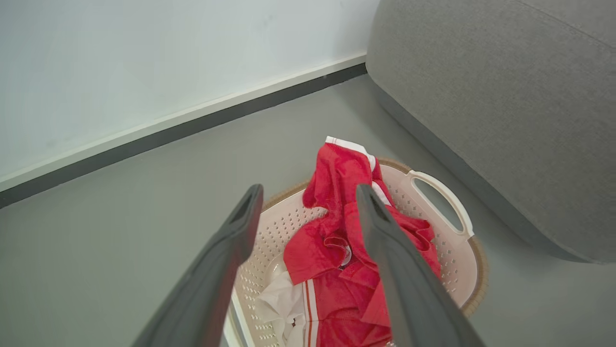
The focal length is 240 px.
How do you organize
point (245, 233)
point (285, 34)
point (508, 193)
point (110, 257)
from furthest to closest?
point (285, 34) → point (110, 257) → point (508, 193) → point (245, 233)

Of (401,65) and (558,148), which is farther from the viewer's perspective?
(401,65)

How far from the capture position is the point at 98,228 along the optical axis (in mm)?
448

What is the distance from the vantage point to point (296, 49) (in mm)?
550

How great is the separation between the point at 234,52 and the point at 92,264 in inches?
19.78

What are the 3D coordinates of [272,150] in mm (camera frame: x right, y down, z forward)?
(-89, -82, 556)

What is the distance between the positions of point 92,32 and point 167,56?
0.12 meters

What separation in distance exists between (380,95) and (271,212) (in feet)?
1.27

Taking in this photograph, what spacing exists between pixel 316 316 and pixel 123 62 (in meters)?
0.55

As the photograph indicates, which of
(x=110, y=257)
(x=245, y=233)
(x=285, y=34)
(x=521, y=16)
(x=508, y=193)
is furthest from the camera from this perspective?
(x=285, y=34)

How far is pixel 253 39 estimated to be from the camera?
0.49 meters

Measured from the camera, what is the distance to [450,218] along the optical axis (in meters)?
0.47

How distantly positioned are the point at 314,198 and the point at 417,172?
15.5 cm

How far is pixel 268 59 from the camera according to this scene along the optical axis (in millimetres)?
534

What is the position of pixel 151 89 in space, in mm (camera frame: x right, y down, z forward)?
(-323, -193, 461)

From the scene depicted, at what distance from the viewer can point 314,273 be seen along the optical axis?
35.2 cm

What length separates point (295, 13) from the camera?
1.602ft

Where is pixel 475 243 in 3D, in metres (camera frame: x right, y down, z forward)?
(0.207, 0.073, 0.284)

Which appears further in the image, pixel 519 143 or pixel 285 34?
pixel 285 34

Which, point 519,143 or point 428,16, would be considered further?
point 428,16

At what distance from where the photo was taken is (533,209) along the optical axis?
32.7 cm

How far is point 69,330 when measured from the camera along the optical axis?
354 millimetres

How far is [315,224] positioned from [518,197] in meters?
0.32
